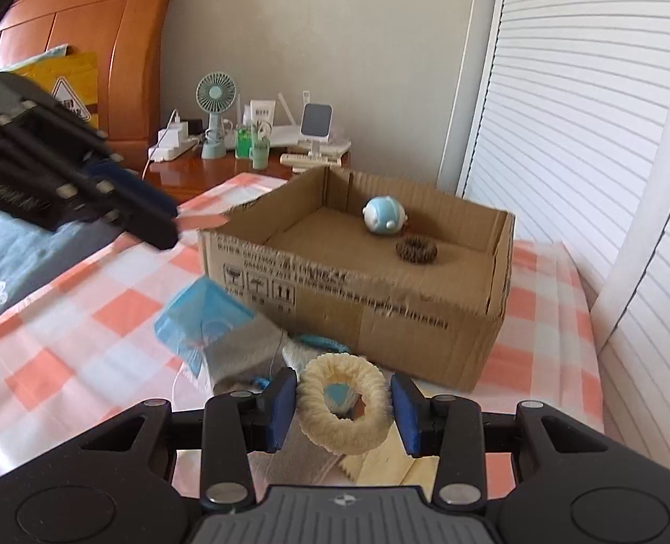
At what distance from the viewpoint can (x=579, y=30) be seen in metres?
0.480

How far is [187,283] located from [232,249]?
11.0cm

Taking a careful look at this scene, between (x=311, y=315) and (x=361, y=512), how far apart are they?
0.862 feet

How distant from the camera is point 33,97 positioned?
15.4 cm

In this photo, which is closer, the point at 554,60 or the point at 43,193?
the point at 43,193

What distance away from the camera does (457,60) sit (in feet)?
3.116

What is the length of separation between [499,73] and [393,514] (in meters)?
1.043

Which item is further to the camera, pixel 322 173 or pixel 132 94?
pixel 132 94

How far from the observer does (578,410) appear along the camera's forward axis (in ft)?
0.894

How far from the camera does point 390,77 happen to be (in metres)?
0.990

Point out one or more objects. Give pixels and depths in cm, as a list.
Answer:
- grey pouch [246, 348]: 27.9 cm
- small fan [211, 99]: 85.2 cm
- wooden nightstand [187, 172]: 82.0 cm
- wooden headboard [93, 30]: 75.1 cm
- box [358, 289]: 28.3 cm
- blue face mask [201, 321]: 27.2 cm

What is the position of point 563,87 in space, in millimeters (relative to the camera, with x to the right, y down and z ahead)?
(397, -329, 554)

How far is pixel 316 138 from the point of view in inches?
33.64

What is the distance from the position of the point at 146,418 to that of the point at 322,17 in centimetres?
109.4

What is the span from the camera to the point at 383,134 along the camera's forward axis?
3.556ft

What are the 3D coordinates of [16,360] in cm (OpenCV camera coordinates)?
(-28.9, 7.6, 26.4)

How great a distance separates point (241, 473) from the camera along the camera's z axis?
6.2 centimetres

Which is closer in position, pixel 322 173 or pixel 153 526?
pixel 153 526
